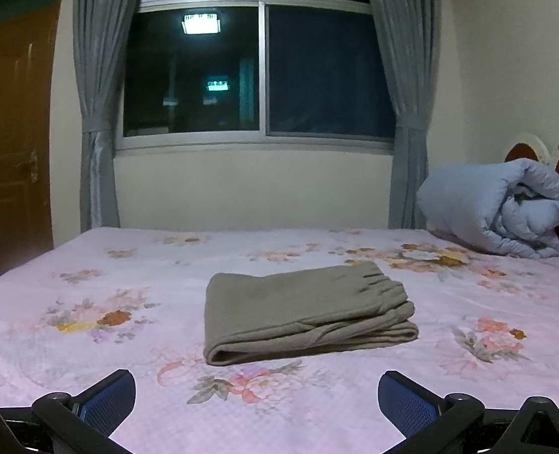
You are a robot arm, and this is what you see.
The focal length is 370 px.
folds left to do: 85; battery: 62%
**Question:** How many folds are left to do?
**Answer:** 85 folds

**Question:** what depth is the pink floral bedspread at (9, 367) at
**Answer:** 1.1 ft

**Question:** Compare the depth of the point at (117, 160) and the point at (323, 371). Which is farther?
**Answer:** the point at (117, 160)

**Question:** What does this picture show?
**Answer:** A folded greyish-brown cloth lies on a pink floral bedspread in a bedroom, with gripper fingers at the bottom edge of the view.

**Question:** Judge whether the wooden door at (5, 139) lies more than 2 ft away from the camera. (yes/no)
**Answer:** yes

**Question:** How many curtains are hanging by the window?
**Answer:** There are two curtains hanging by the window.

